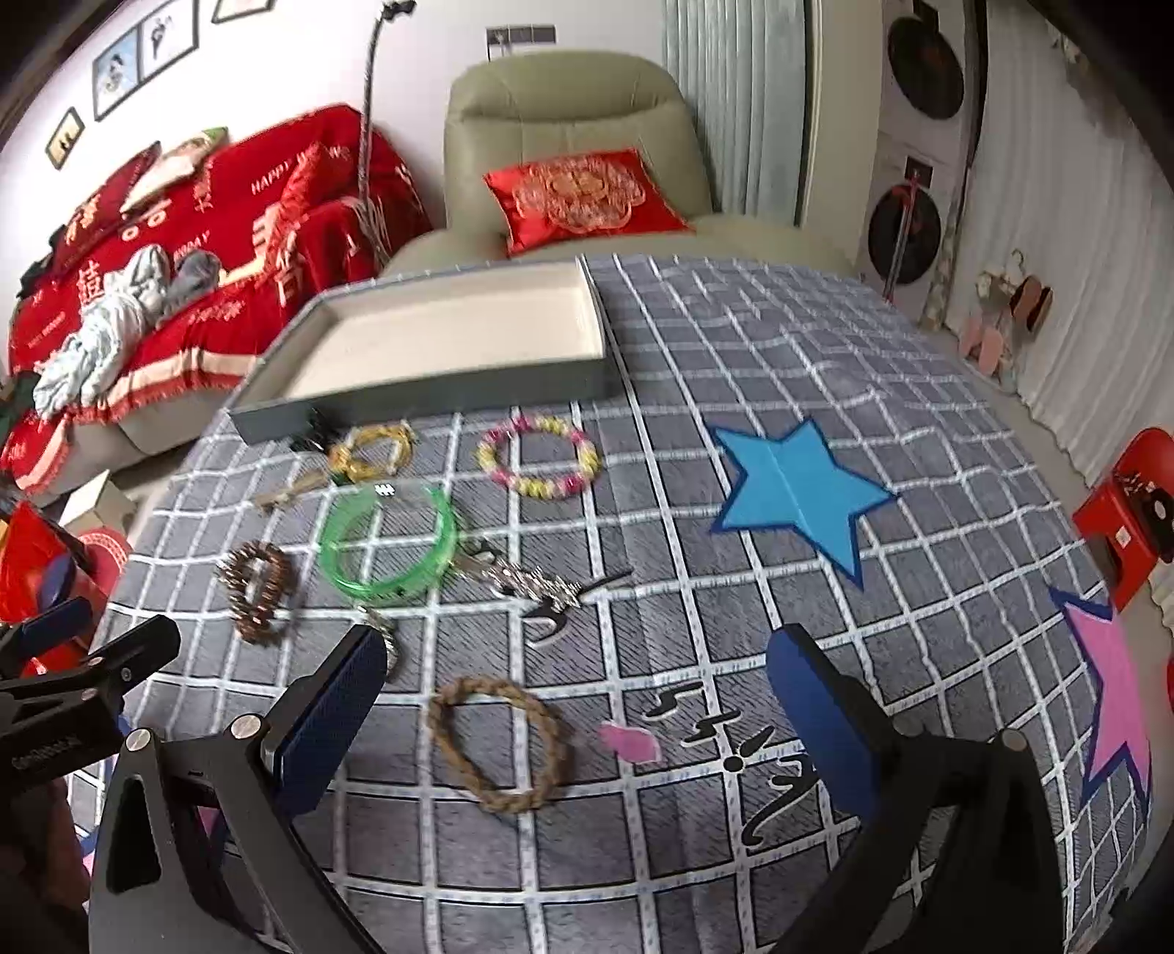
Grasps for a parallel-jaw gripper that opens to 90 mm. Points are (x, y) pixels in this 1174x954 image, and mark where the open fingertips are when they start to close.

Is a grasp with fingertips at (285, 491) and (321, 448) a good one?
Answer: No

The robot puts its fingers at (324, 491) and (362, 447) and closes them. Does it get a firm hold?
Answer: Yes

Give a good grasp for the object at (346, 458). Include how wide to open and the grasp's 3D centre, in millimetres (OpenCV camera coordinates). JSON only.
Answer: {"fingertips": [[318, 496], [371, 445]], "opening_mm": 51, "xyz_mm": [-146, -20, 263]}

